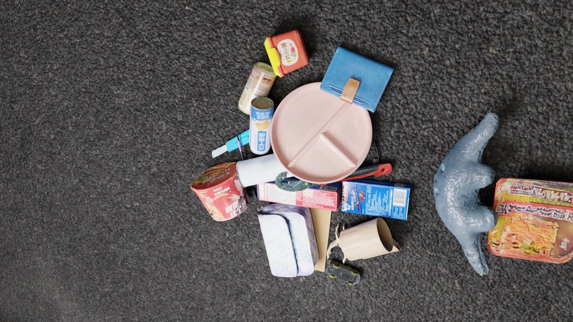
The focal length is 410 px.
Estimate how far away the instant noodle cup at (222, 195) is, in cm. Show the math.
Edges: (210, 167), (228, 220)
Real size ≈ 14.5 cm
Apparent size = √((228 − 210)² + (220 − 167)²) = 56 px
Depth = focal length × real size ÷ apparent size = 410 × 14.5 ÷ 56 = 106.2 cm
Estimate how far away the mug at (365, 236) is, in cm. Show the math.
Edges: (343, 260), (397, 242)
Real size ≈ 14.0 cm
Apparent size = √((397 − 343)² + (260 − 242)²) = 57 px
Depth = focal length × real size ÷ apparent size = 410 × 14.0 ÷ 57 = 100.7 cm
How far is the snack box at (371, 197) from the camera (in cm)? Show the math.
Edges: (341, 195), (408, 202)
Real size ≈ 16.2 cm
Apparent size = √((408 − 341)² + (202 − 195)²) = 67 px
Depth = focal length × real size ÷ apparent size = 410 × 16.2 ÷ 67 = 99.1 cm
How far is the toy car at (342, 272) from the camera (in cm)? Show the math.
Edges: (326, 266), (359, 279)
Real size ≈ 9.5 cm
Apparent size = √((359 − 326)² + (279 − 266)²) = 35 px
Depth = focal length × real size ÷ apparent size = 410 × 9.5 ÷ 35 = 111.3 cm
